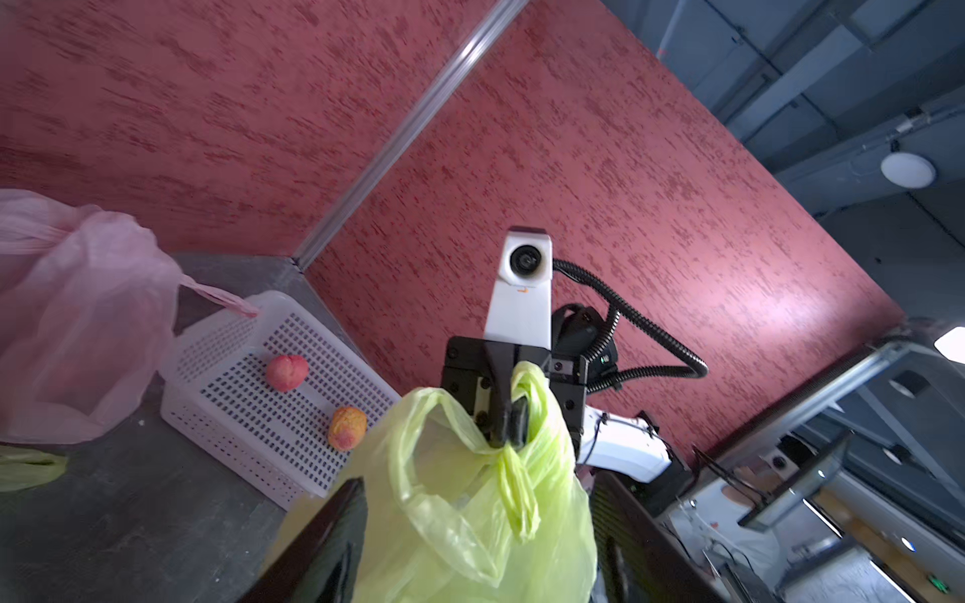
### With respect to the gripper, is the pink bag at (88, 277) located on the left or on the right?
Left

### How far ahead along the tool axis is the pink bag from the TCP?
23.8 cm

